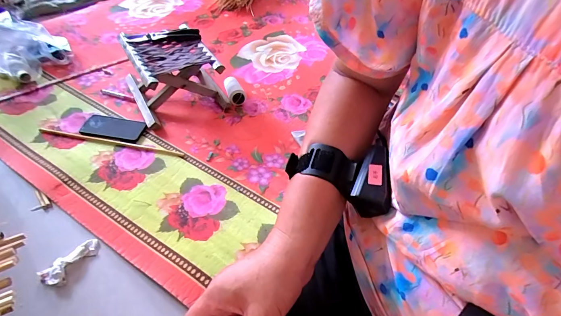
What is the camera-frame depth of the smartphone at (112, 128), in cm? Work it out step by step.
Opposite edges: (83, 123), (142, 133)
Real size across the view ≈ 16.9 cm
Apparent size = sqrt((142 - 83)^2 + (133 - 123)^2) = 60 px
Focal length ≈ 300 px
Distance from the camera = focal length * real size / apparent size = 300 * 16.9 / 60 = 84.5 cm
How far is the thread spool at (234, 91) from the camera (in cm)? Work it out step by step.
Opposite edges: (227, 77), (241, 104)
Real size across the view ≈ 10.0 cm
Apparent size = sqrt((241 - 227)^2 + (104 - 77)^2) = 30 px
Distance from the camera = focal length * real size / apparent size = 300 * 10.0 / 30 = 100.0 cm
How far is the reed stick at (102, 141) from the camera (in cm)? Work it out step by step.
Opposite edges: (38, 129), (184, 154)
Real size across the view ≈ 39.6 cm
Apparent size = sqrt((184 - 38)^2 + (154 - 129)^2) = 148 px
Distance from the camera = focal length * real size / apparent size = 300 * 39.6 / 148 = 80.3 cm
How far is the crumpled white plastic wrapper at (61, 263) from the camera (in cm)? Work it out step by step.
Opposite edges: (42, 283), (99, 242)
Real size across the view ≈ 13.9 cm
Apparent size = sqrt((99 - 42)^2 + (283 - 242)^2) = 70 px
Distance from the camera = focal length * real size / apparent size = 300 * 13.9 / 70 = 59.6 cm
